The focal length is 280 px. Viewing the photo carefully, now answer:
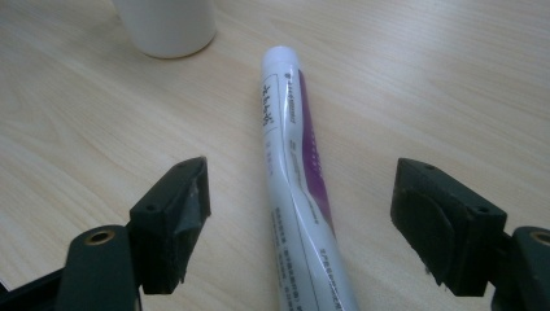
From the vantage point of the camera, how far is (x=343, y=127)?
185 mm

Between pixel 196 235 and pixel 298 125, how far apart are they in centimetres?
8.2

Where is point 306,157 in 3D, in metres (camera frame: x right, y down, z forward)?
(0.016, 0.001, 0.142)

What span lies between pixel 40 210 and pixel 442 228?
186mm

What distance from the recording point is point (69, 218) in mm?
148

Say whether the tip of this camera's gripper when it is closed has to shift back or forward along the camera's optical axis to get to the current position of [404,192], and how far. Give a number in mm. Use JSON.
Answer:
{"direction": "back", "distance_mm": 24}

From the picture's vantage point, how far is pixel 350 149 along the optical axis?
0.573 feet

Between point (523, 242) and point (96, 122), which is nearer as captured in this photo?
point (523, 242)

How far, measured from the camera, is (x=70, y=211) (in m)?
0.15

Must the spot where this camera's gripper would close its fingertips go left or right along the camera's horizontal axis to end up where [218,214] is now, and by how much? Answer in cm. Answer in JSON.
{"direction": "left", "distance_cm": 3.8}

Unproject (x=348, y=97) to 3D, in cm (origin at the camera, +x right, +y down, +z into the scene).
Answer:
(5.3, -4.1, 20.1)

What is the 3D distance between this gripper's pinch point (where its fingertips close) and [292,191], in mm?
13

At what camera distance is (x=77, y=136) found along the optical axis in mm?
179

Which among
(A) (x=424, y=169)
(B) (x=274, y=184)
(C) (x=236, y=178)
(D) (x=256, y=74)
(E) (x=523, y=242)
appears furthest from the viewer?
(D) (x=256, y=74)

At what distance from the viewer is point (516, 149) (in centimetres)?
17.5

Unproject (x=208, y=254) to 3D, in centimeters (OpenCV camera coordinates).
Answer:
(-3.2, 4.8, 13.7)

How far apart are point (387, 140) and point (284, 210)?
0.318ft

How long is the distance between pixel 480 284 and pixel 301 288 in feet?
0.18

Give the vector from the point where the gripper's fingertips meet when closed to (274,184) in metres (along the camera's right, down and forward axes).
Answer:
(-0.009, 0.007, 0.014)

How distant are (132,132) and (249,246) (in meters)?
0.11

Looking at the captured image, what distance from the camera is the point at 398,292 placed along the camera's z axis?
0.13 meters

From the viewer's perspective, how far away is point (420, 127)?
0.19m

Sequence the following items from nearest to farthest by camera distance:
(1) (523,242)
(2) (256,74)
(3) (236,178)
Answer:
(1) (523,242) → (3) (236,178) → (2) (256,74)

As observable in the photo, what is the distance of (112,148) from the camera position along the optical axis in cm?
17.4

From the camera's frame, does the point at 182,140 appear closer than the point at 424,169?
No

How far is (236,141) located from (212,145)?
1.5cm
